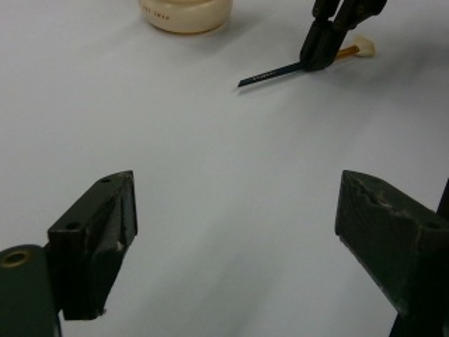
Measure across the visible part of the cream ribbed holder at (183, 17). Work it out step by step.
True size ≈ 8.5 cm
Edge pixels: (145, 16), (226, 16)
Apparent size = 226 − 145 = 81 px
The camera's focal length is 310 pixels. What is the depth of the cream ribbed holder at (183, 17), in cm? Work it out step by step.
Distance from the camera = focal length × true size / apparent size = 310 × 8.5 / 81 = 32.5 cm
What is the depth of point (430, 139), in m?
0.244
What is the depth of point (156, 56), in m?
0.294
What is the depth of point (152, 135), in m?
0.229
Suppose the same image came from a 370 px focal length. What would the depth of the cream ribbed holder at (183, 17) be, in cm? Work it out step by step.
Distance from the camera = focal length × true size / apparent size = 370 × 8.5 / 81 = 38.8 cm
